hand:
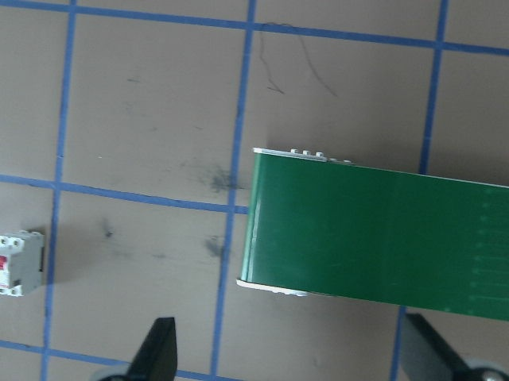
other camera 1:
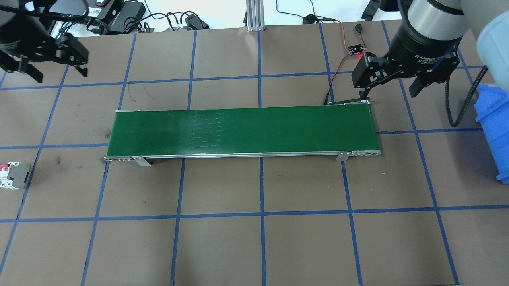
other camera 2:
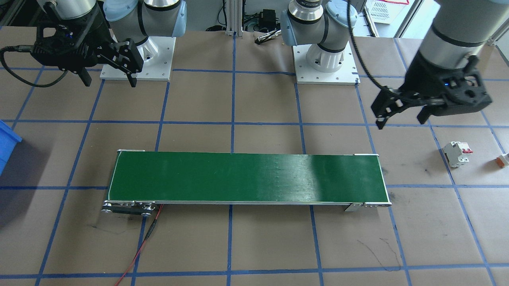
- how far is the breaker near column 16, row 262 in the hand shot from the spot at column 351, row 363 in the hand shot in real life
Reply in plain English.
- The spot at column 351, row 363 in the hand shot and the breaker near column 16, row 262 in the hand shot sit about 45.5 cm from each other.
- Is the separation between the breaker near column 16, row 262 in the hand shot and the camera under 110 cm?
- Yes
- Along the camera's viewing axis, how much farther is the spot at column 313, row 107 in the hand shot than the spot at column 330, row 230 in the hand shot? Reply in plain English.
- The extra depth of the spot at column 313, row 107 in the hand shot over the spot at column 330, row 230 in the hand shot is 6.4 cm.
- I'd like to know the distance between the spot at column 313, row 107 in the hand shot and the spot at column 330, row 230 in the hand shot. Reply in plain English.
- The distance of the spot at column 313, row 107 in the hand shot from the spot at column 330, row 230 in the hand shot is about 16.7 cm.
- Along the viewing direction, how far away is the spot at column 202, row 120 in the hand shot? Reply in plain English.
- The camera is separated from the spot at column 202, row 120 in the hand shot by 49.0 cm.
